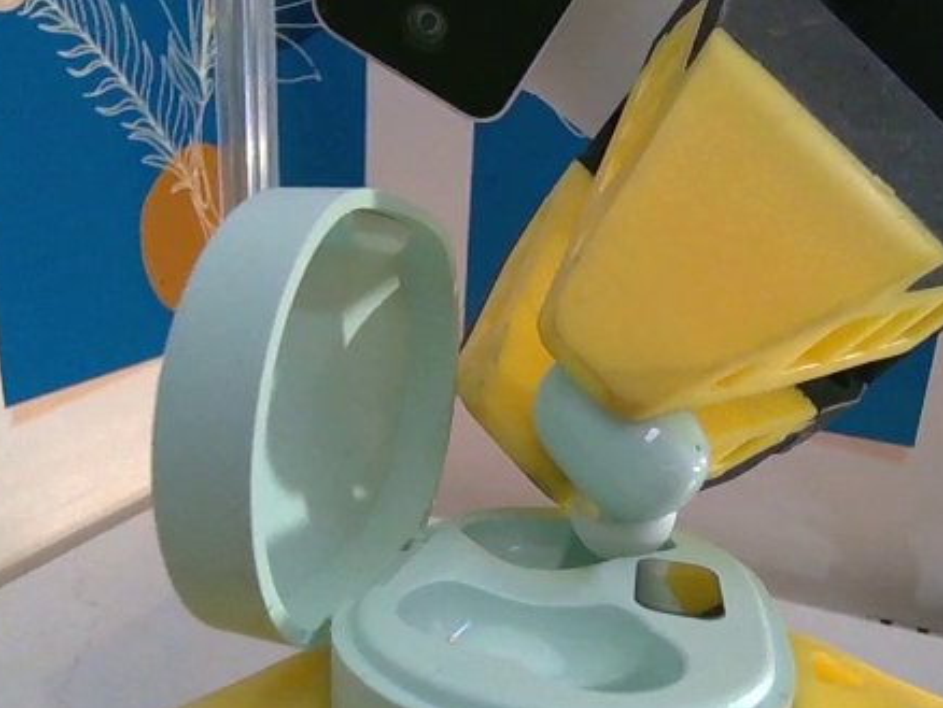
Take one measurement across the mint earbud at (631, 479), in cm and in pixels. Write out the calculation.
Real size: about 1.7 cm
Endpoints: (544, 448), (690, 501)
Apparent size = sqrt((690 - 544)^2 + (501 - 448)^2) = 155 px
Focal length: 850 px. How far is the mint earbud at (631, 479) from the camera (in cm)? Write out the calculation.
Depth = focal length * real size / apparent size = 850 * 1.7 / 155 = 9.3 cm
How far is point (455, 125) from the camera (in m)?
0.77
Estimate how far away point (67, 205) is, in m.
0.67
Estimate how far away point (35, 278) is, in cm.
64.8
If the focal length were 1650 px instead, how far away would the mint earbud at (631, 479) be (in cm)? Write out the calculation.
Depth = focal length * real size / apparent size = 1650 * 1.7 / 155 = 18.1 cm
